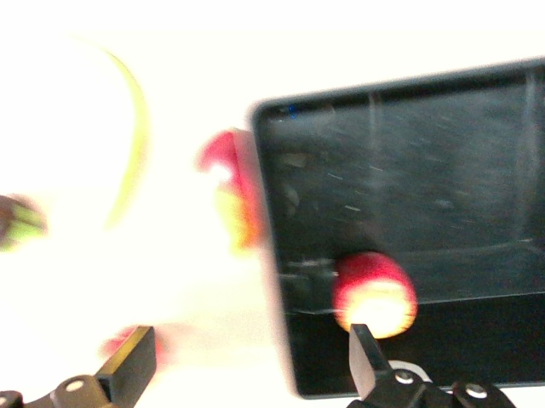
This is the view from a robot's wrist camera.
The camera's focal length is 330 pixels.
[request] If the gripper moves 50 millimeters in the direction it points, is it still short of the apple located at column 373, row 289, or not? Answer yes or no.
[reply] yes
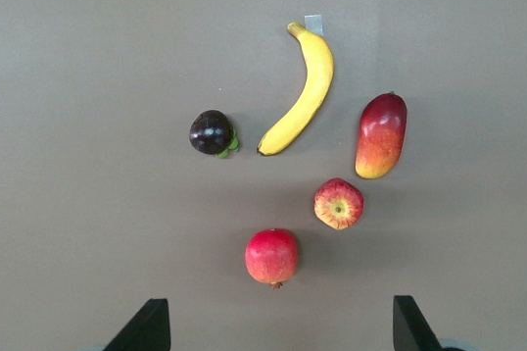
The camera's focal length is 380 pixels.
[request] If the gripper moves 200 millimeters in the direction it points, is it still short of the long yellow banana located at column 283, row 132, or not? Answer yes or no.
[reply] yes
